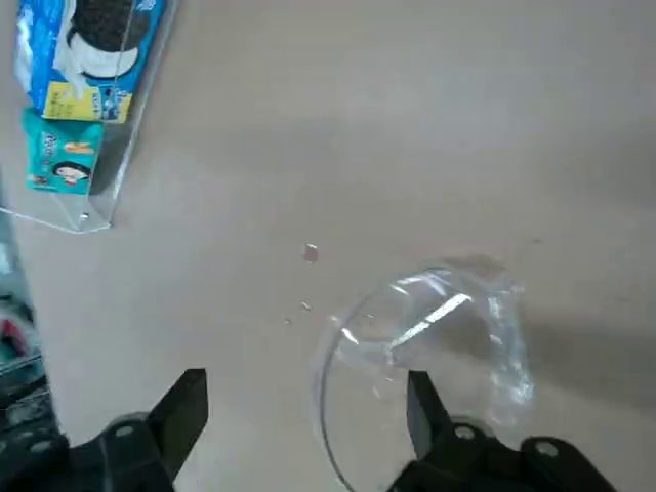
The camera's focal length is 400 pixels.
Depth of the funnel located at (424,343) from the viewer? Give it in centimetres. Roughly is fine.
24
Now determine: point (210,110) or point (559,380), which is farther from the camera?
point (210,110)
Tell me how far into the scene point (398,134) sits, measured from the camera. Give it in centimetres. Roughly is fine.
22
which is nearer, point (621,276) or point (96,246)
point (621,276)
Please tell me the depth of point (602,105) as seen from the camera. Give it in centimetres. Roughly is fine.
16
